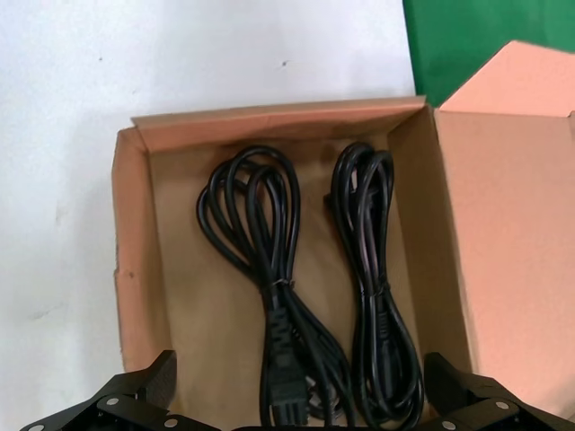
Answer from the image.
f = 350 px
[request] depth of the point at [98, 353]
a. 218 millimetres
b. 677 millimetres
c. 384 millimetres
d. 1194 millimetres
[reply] a
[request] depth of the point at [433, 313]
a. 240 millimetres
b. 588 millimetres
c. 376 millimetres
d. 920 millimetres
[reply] a
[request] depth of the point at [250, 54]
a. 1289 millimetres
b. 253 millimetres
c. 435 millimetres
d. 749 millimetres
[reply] b
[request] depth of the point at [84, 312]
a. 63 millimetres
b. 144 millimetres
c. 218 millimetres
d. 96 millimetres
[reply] c
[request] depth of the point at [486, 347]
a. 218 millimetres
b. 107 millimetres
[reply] a
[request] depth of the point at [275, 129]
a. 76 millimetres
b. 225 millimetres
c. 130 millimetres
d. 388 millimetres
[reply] b
